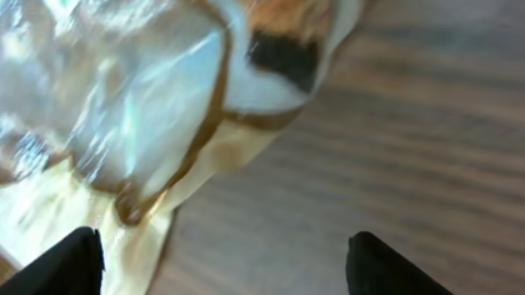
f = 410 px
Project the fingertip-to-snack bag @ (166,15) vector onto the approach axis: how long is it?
Roughly 52 mm.
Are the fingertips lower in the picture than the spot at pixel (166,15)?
Yes.
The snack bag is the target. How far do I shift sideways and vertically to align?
Shift 21 mm left and 44 mm up.
